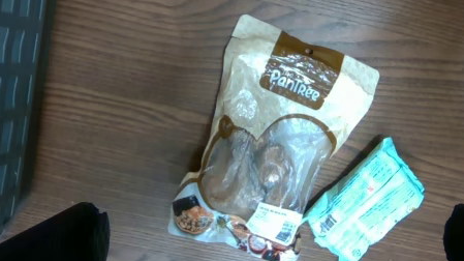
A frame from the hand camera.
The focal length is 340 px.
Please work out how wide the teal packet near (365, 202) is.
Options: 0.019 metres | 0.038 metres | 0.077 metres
0.077 metres

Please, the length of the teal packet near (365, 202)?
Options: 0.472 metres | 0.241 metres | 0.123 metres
0.123 metres

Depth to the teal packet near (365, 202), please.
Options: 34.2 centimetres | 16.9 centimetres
34.2 centimetres

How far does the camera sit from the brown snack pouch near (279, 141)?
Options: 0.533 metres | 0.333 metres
0.333 metres

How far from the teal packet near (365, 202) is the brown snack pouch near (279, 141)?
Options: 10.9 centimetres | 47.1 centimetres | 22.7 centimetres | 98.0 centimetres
10.9 centimetres

